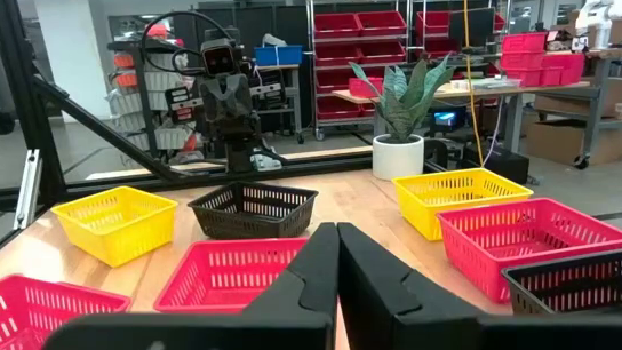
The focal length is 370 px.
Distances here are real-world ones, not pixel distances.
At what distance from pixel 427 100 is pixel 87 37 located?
5.472m

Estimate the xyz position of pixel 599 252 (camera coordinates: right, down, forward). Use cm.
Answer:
(26.3, 7.0, 34.5)

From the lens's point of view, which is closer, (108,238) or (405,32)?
(108,238)

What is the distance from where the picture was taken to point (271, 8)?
13.968 ft

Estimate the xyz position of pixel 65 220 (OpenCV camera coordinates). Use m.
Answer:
(-0.328, 0.060, 0.483)

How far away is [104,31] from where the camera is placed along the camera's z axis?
4.727m

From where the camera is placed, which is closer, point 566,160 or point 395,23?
point 566,160

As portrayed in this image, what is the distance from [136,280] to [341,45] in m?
4.200

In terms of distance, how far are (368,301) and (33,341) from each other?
1.290 ft

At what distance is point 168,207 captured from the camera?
1.620 ft

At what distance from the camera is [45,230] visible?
57.4 cm

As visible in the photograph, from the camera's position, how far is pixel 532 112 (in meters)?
3.555

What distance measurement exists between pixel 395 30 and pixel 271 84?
153.4 cm

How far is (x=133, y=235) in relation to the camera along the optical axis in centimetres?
45.8

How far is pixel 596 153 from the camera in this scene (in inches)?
124.63

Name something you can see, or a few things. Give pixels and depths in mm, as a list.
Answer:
- cardboard box (555, 141): 3321 mm

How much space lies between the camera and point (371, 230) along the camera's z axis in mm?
522

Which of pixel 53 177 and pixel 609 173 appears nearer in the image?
pixel 53 177
